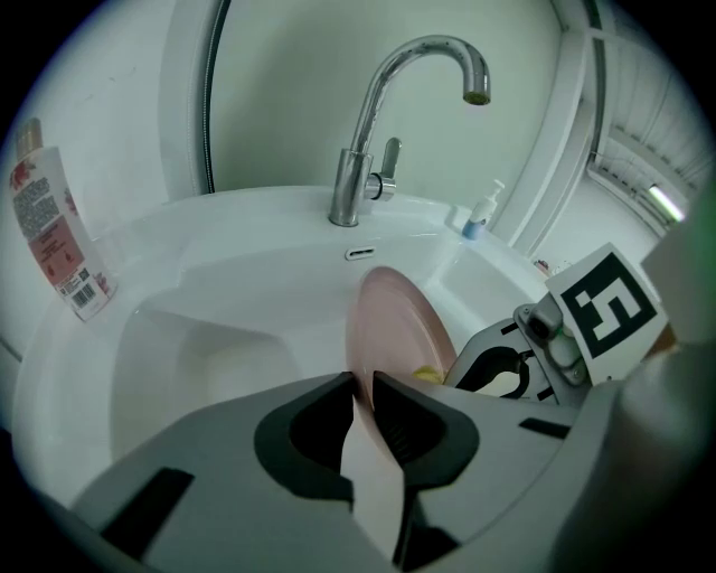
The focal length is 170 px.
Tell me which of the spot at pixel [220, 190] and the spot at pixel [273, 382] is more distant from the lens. spot at pixel [220, 190]
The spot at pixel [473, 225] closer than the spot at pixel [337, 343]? No.
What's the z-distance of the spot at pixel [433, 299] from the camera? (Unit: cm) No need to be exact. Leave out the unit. 37
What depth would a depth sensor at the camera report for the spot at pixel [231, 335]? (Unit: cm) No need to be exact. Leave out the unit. 19
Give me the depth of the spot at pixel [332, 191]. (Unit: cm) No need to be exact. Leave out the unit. 26
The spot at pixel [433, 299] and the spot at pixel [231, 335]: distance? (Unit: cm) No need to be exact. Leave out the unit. 39
